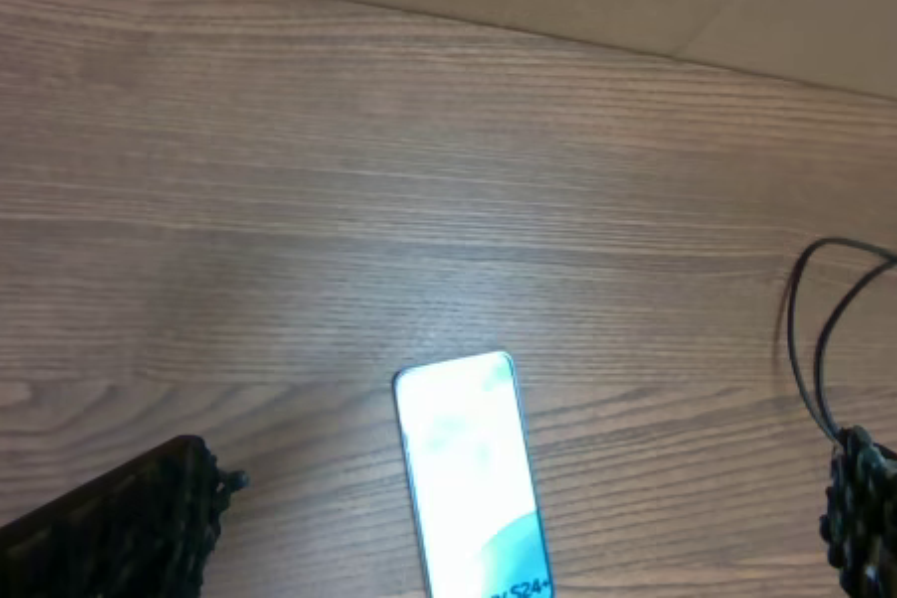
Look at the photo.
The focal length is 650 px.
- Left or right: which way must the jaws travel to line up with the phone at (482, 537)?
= left
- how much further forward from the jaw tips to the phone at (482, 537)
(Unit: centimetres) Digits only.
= 20.0
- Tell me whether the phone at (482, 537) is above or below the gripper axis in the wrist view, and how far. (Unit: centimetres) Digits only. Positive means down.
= +25.9
